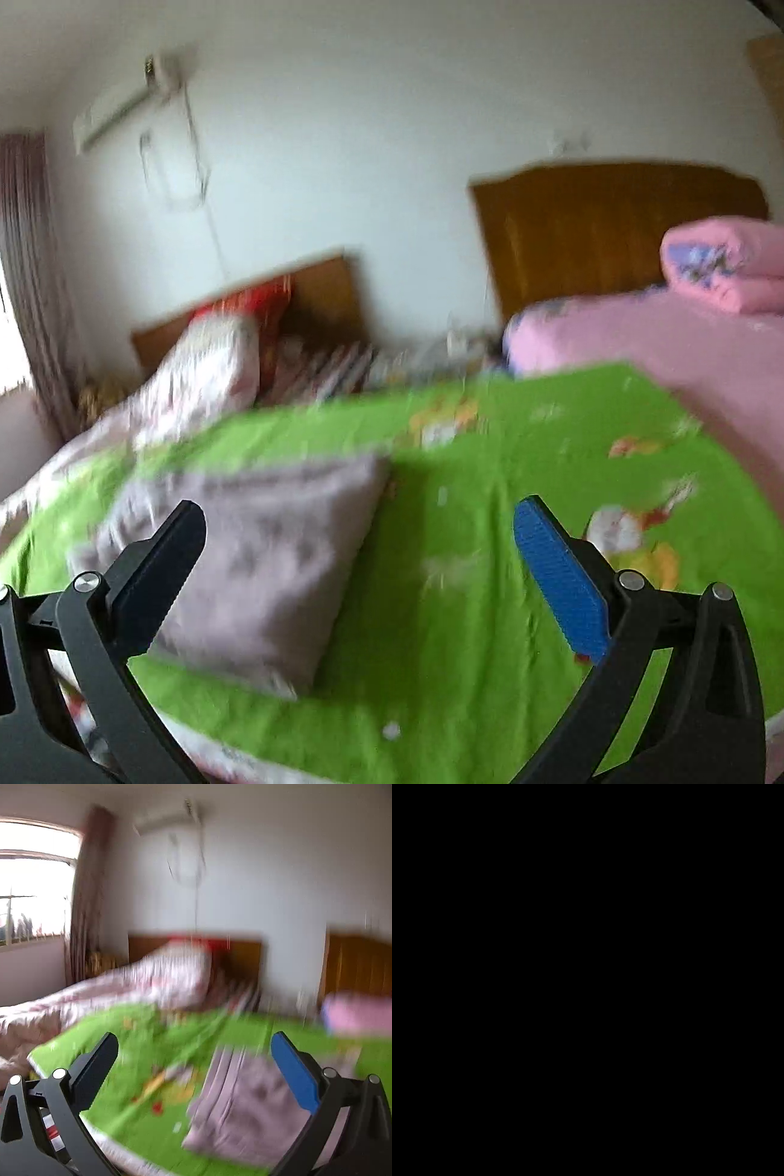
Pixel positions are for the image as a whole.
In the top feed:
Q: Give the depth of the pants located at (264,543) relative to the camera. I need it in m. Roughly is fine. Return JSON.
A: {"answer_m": 0.28}
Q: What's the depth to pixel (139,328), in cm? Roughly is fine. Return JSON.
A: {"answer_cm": 193}
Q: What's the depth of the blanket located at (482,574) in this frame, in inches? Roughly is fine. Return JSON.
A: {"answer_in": 10}
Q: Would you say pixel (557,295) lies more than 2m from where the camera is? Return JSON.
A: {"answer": false}
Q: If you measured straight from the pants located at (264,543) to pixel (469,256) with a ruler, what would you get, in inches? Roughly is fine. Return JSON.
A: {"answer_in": 61}
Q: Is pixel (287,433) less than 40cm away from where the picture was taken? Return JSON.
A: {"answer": false}
